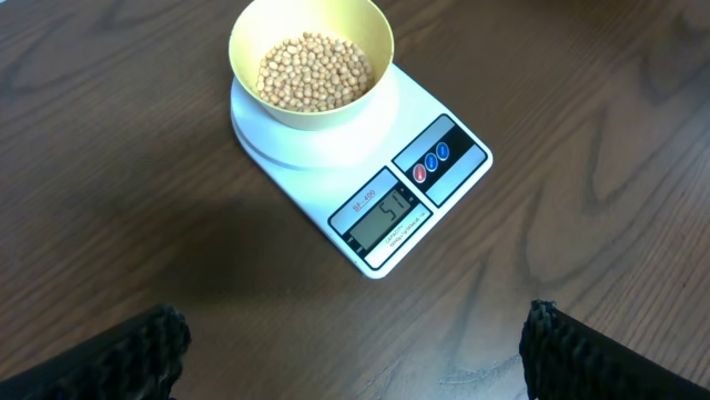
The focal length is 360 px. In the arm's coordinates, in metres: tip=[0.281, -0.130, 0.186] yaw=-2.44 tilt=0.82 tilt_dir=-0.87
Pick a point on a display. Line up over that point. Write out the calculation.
Display: pixel (385, 215)
Where the gripper would land: (353, 334)
Error right in the picture ≈ 0.023 m
Error up in the picture ≈ 0.089 m
Picture right, in the arm's axes = (cos(yaw), sin(yaw)) = (cos(-2.44), sin(-2.44)) = (-0.764, -0.645)
Picture up, in the arm's axes = (-sin(yaw), cos(yaw)) = (0.645, -0.764)
Move = error right · picture right + error up · picture up = 0.023 · (-0.764, -0.645) + 0.089 · (0.645, -0.764) = (0.040, -0.083) m
New position = tip + move = (0.281, -0.130) + (0.040, -0.083) = (0.321, -0.213) m
Distance to move = √(0.040² + (-0.083)²) = 0.092 m
Already lined up (within 0.02 m)? 0.092 ≥ 0.02, so no
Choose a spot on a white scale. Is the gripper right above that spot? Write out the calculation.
White scale: pixel (375, 173)
Where the gripper would land: (353, 334)
Error right in the picture ≈ 0.016 m
Error up in the picture ≈ 0.123 m
Picture right, in the arm's axes = (cos(yaw), sin(yaw)) = (cos(-2.44), sin(-2.44)) = (-0.764, -0.645)
Picture up, in the arm's axes = (-sin(yaw), cos(yaw)) = (0.645, -0.764)
Move = error right · picture right + error up · picture up = 0.016 · (-0.764, -0.645) + 0.123 · (0.645, -0.764) = (0.067, -0.104) m
New position = tip + move = (0.281, -0.130) + (0.067, -0.104) = (0.348, -0.234) m
Distance to move = √(0.067² + (-0.104)²) = 0.124 m
Lined up (within 0.02 m)? 0.124 ≥ 0.02, so no
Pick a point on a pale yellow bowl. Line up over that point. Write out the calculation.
Pale yellow bowl: pixel (274, 20)
Where the gripper would land: (353, 334)
Error right in the picture ≈ -0.067 m
Error up in the picture ≈ 0.235 m
Picture right, in the arm's axes = (cos(yaw), sin(yaw)) = (cos(-2.44), sin(-2.44)) = (-0.764, -0.645)
Picture up, in the arm's axes = (-sin(yaw), cos(yaw)) = (0.645, -0.764)
Move = error right · picture right + error up · picture up = -0.067 · (-0.764, -0.645) + 0.235 · (0.645, -0.764) = (0.203, -0.136) m
New position = tip + move = (0.281, -0.130) + (0.203, -0.136) = (0.484, -0.266) m
Distance to move = √(0.203² + (-0.136)²) = 0.244 m
Already lined up (within 0.02 m)? 0.244 ≥ 0.02, so no
